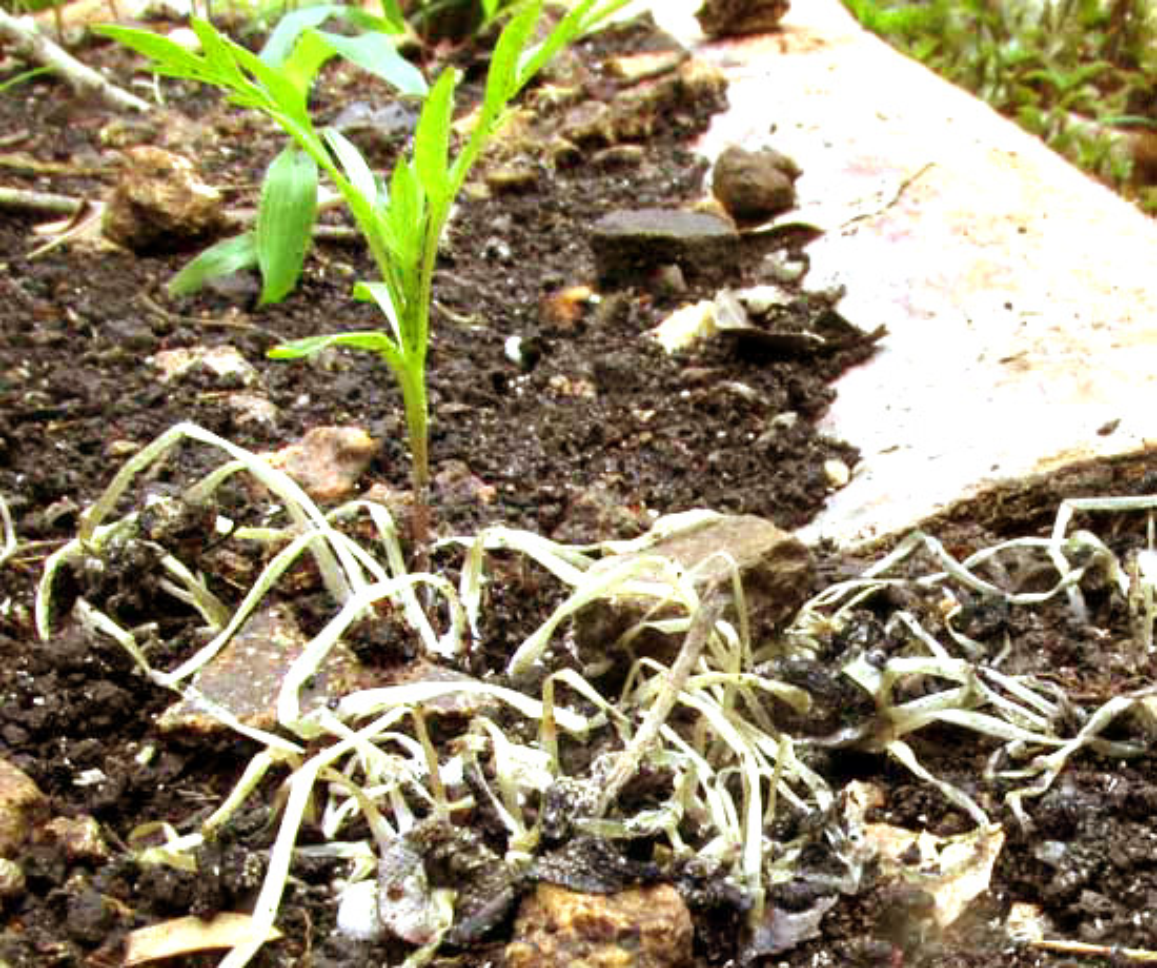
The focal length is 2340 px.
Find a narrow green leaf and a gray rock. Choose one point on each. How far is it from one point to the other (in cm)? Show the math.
Narrow green leaf: pixel (285, 222), depth ~ 58.8 cm
Gray rock: pixel (701, 556), depth ~ 55.7 cm
Offset across the image ~ 13.3 cm
Depth offset = 58.8 - 55.7 = 3.1 cm
Total distance = sqrt(offset across the image**2 + depth offset**2) = sqrt(13.3**2 + 3.1**2) = 13.7 cm
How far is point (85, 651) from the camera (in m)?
0.55
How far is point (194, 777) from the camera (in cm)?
52.3
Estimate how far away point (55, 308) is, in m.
0.73
